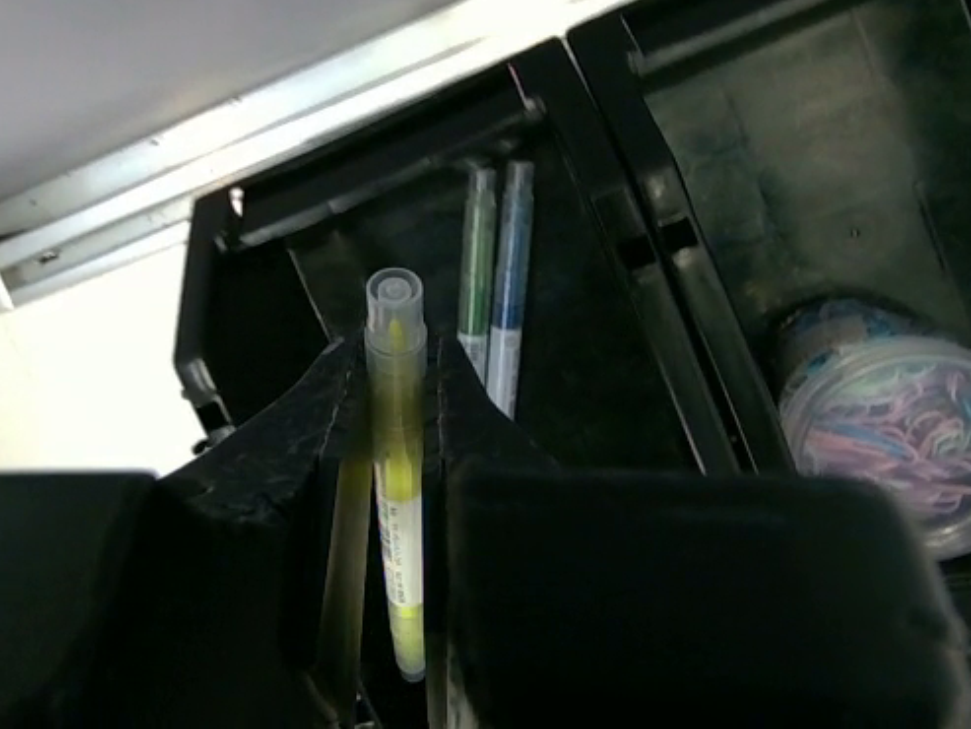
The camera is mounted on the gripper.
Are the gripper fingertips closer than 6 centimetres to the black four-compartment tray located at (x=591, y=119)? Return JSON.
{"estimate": false}
